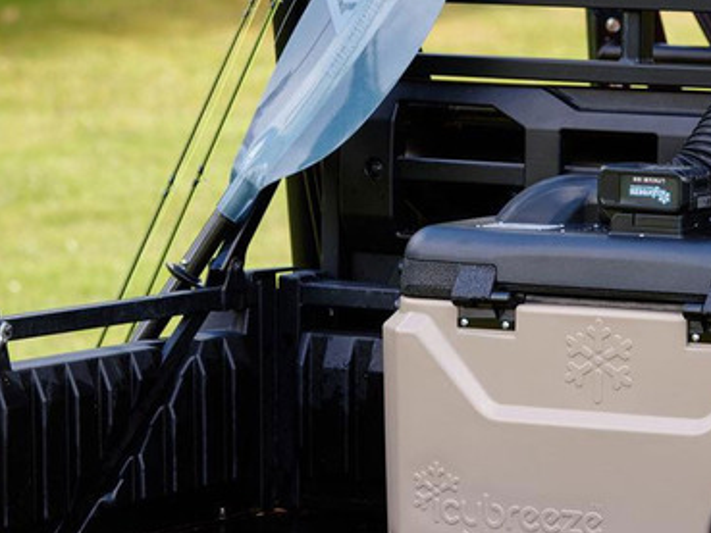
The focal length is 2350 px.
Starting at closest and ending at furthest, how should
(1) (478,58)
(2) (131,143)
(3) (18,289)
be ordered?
1. (1) (478,58)
2. (3) (18,289)
3. (2) (131,143)

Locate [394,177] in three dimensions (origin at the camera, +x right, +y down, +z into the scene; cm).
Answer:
(6, -13, 347)

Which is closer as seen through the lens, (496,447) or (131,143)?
(496,447)

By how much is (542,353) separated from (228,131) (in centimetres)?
1166

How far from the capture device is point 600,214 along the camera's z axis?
2.97 m

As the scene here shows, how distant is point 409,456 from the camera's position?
2.95m

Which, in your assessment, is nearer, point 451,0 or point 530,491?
point 530,491

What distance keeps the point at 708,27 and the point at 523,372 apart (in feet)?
5.54

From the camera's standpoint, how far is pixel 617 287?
2.77 metres

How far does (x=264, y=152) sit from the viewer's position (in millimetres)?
3381

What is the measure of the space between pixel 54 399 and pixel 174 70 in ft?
43.5

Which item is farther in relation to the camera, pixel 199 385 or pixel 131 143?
pixel 131 143

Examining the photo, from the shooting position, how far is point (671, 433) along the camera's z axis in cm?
274

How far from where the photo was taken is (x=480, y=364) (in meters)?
2.87

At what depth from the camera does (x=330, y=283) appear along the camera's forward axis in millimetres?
3497

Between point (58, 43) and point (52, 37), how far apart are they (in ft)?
0.84

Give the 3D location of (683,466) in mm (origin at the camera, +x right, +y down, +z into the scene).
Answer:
(385, 236, 2748)

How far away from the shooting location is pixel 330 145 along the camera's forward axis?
3.36m

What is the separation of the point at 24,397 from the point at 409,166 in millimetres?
718

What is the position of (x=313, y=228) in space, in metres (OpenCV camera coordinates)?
(-0.07, -0.06, 3.70)

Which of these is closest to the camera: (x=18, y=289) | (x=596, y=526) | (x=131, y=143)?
(x=596, y=526)

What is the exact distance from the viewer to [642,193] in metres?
2.80

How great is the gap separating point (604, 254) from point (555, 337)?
116mm
